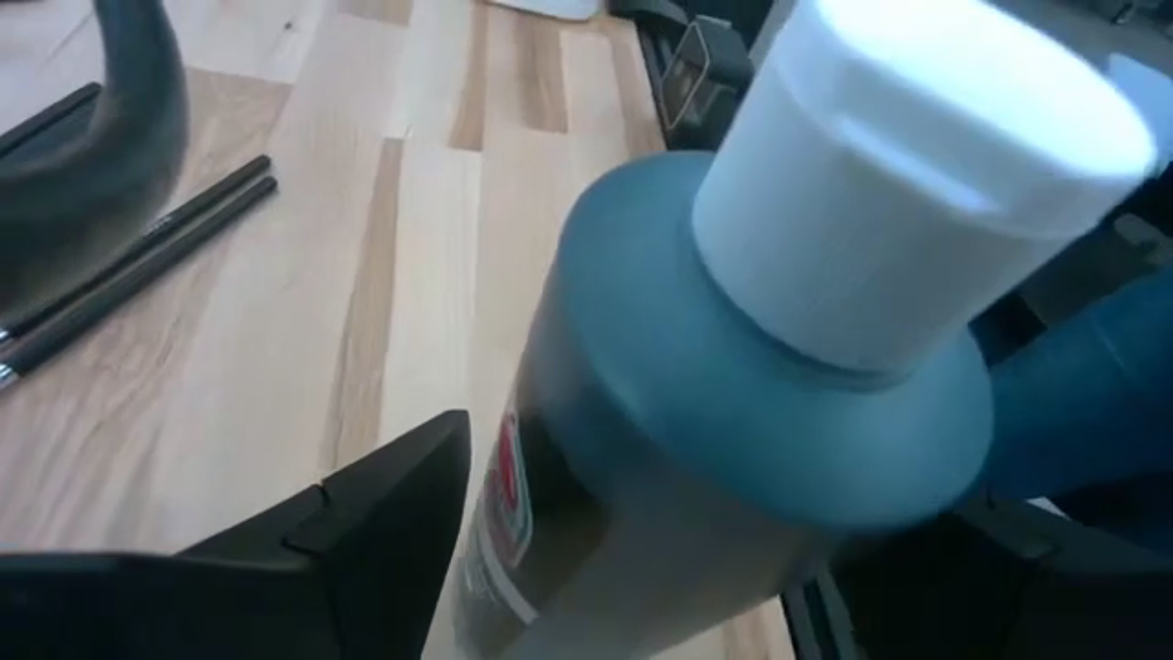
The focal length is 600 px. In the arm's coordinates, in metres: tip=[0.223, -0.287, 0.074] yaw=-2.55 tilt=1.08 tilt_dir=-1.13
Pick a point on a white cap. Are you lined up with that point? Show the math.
White cap: pixel (926, 202)
Going straight down, the gripper lands at: (544, 587)
Error right in the image ≈ -0.005 m (measured in the arm's xy plane; from this camera angle, the point appears right of the landing spot)
Error up in the image ≈ -0.022 m (measured in the arm's xy plane; from this camera angle, the point appears above the landing spot)
Image right, in the arm's axes = (cos(yaw), sin(yaw)) = (cos(-2.55), sin(-2.55)) = (-0.830, -0.558)
Image up, in the arm's axes = (-sin(yaw), cos(yaw)) = (0.558, -0.830)
Move = error right · image right + error up · image up = -0.005 · (-0.830, -0.558) + (-0.022) · (0.558, -0.830) = (-0.008, 0.021) m
Goal = tip + move = (0.223, -0.287) + (-0.008, 0.021) = (0.215, -0.266) m
Distance to move = √((-0.008)² + 0.021²) = 0.022 m
Lined up (within 0.02 m)? 0.022 ≥ 0.02, so no
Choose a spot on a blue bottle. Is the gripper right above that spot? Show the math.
Blue bottle: pixel (845, 409)
Going straight down, the gripper lands at: (544, 587)
Error right in the image ≈ 0.000 m
Error up in the image ≈ -0.025 m (measured in the arm's xy plane; from this camera angle, the point appears above the landing spot)
Image right, in the arm's axes = (cos(yaw), sin(yaw)) = (cos(-2.55), sin(-2.55)) = (-0.830, -0.558)
Image up, in the arm's axes = (-sin(yaw), cos(yaw)) = (0.558, -0.830)
Move = error right · image right + error up · image up = 0.000 · (-0.830, -0.558) + (-0.025) · (0.558, -0.830) = (-0.014, 0.021) m
Goal = tip + move = (0.223, -0.287) + (-0.014, 0.021) = (0.209, -0.266) m
Distance to move = √((-0.014)² + 0.021²) = 0.025 m
Lined up (within 0.02 m)? 0.025 ≥ 0.02, so no
